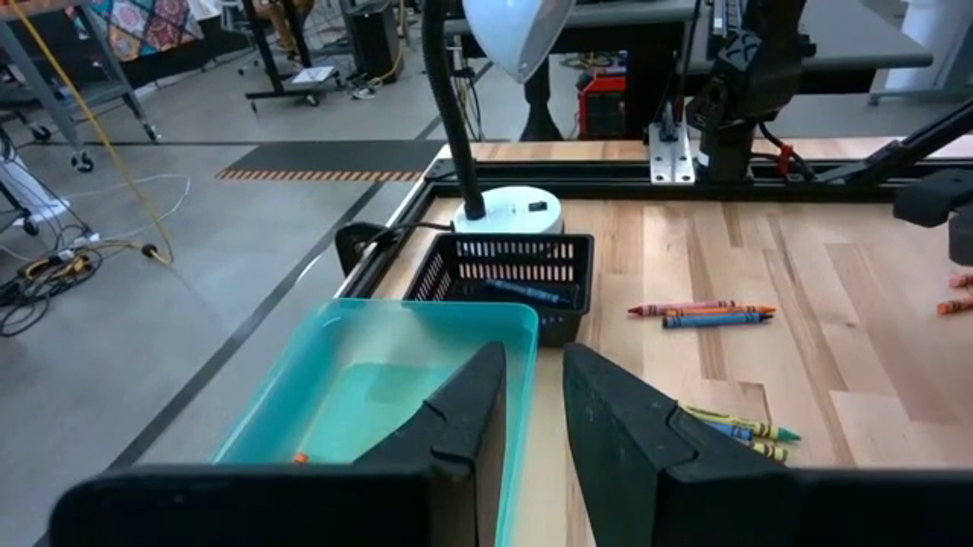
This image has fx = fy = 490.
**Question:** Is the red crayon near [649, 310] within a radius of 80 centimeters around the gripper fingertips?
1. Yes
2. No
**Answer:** 1. Yes

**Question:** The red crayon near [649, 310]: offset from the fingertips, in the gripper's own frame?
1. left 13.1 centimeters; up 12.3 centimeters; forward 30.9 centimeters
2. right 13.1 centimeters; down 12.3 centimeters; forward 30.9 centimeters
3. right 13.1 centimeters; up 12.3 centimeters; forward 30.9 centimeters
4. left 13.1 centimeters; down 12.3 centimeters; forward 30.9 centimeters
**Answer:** 2. right 13.1 centimeters; down 12.3 centimeters; forward 30.9 centimeters

